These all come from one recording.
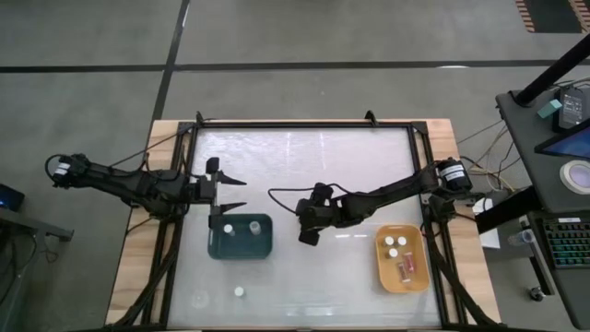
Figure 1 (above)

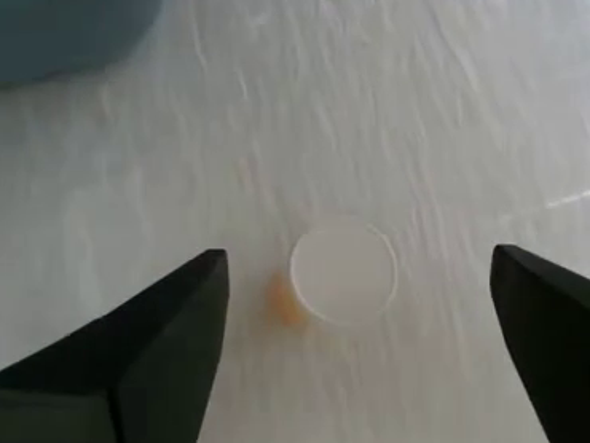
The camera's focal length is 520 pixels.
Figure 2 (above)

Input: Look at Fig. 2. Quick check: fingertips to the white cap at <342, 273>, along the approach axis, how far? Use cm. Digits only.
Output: 0.7
